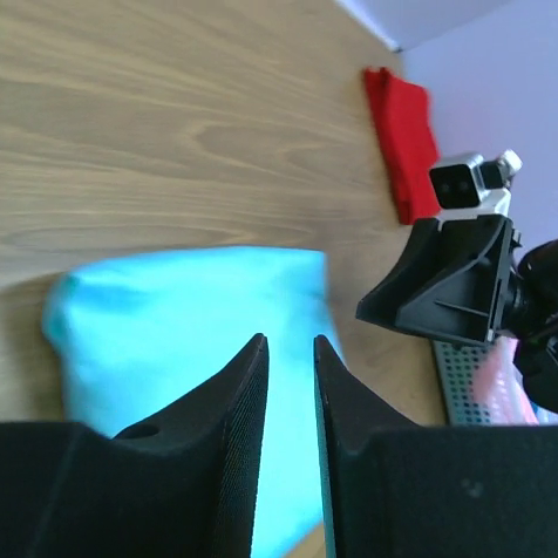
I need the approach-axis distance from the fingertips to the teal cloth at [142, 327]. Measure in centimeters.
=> approx. 5.2 cm
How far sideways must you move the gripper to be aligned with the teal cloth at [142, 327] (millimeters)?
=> left by 77 mm
